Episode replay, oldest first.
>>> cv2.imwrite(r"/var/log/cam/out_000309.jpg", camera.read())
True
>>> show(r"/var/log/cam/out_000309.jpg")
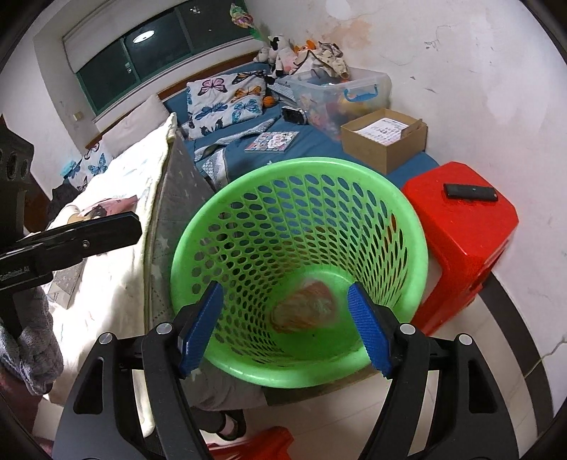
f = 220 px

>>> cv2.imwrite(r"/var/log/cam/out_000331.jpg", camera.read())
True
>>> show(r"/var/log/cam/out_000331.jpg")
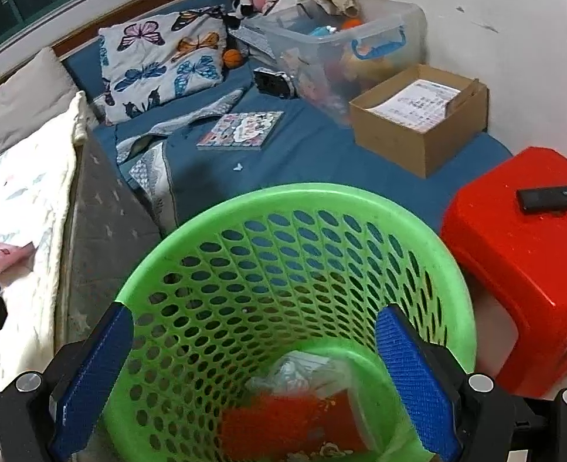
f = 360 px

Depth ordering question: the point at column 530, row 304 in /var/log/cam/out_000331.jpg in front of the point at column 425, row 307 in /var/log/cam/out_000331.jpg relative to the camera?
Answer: No.
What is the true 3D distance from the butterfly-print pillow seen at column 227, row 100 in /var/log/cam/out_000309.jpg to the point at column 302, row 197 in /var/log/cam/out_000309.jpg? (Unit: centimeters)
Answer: 136.8 cm.
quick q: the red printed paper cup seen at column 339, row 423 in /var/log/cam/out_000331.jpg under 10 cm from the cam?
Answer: No.
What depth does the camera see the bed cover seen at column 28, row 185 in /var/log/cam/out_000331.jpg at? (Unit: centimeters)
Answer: 42.9 cm.
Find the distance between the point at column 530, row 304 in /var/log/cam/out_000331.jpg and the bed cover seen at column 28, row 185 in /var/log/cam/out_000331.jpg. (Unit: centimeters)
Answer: 70.6 cm.
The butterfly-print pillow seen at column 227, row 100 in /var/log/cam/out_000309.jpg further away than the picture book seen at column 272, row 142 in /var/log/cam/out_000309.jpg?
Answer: Yes.
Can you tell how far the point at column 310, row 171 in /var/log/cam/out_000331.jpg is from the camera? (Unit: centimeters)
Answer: 77.4 cm.
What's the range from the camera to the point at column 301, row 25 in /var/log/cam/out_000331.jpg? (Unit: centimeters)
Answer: 99.5 cm.
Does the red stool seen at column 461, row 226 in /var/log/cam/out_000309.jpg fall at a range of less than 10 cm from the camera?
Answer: No.
